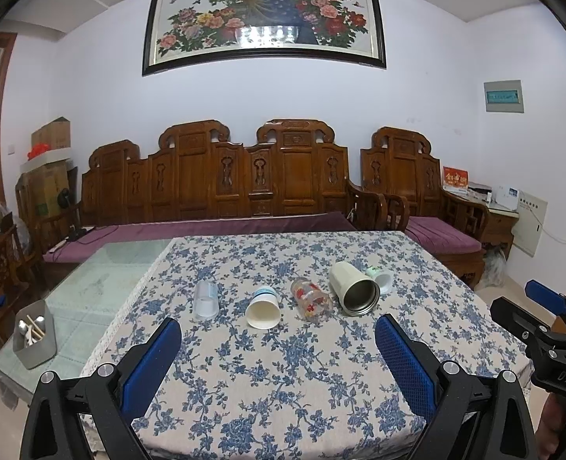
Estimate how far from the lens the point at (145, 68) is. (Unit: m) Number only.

1.31

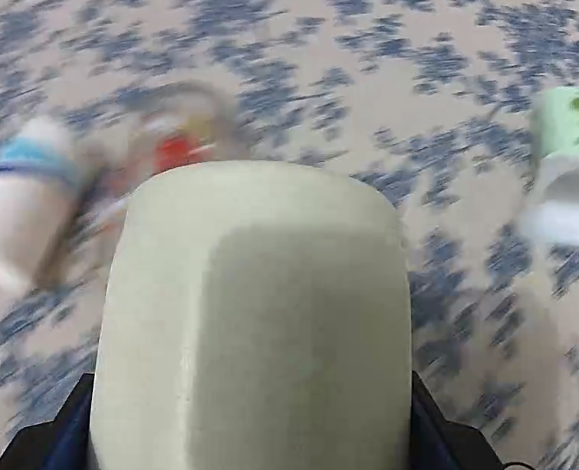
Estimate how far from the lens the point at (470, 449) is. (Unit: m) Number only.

0.08

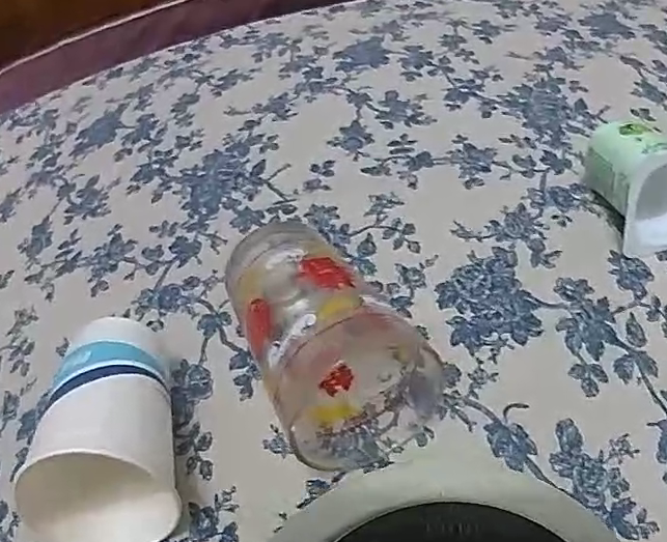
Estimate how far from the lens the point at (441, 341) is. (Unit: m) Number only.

0.30

